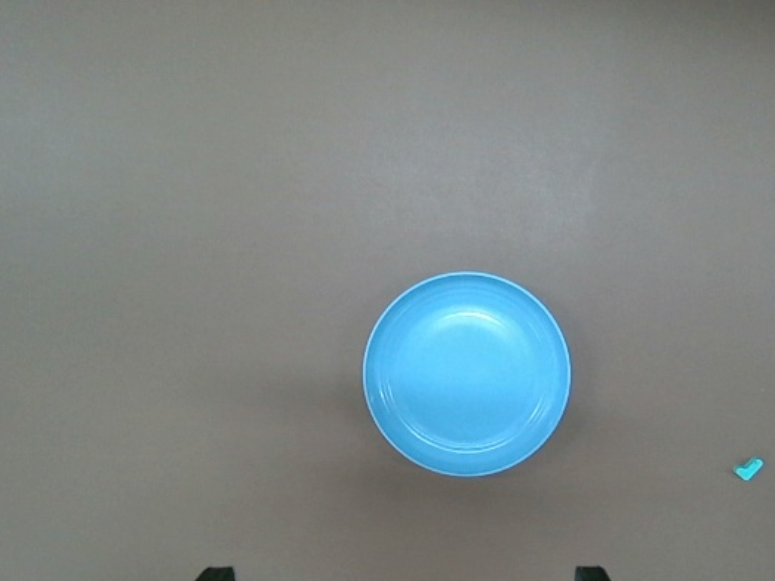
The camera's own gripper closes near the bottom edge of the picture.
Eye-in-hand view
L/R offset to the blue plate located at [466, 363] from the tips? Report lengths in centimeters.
3.2 cm right

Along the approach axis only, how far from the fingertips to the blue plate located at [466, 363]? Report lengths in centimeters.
about 40.2 cm

